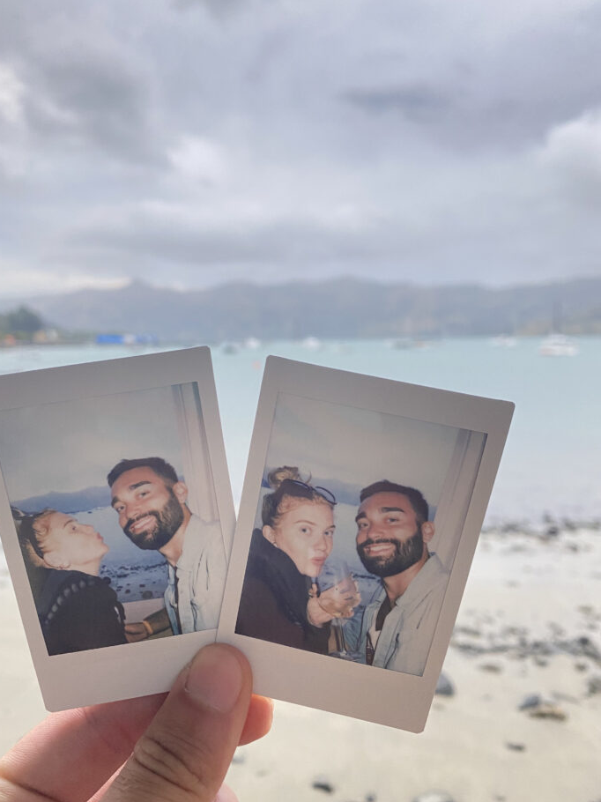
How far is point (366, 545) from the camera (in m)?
0.156
